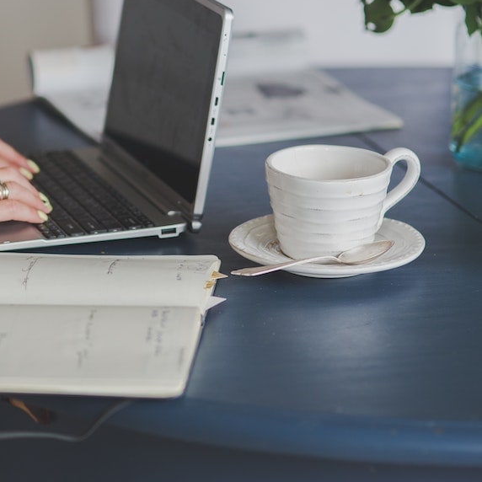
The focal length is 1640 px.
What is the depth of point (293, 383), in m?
1.049
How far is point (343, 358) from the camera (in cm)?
107.7
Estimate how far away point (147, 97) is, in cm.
141.7
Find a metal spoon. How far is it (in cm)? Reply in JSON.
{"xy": [340, 259], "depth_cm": 118.8}
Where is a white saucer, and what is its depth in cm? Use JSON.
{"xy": [270, 251], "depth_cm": 121.7}
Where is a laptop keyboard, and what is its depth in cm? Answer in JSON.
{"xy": [82, 199], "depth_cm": 134.9}
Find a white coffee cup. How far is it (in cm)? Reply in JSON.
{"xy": [332, 195], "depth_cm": 116.2}
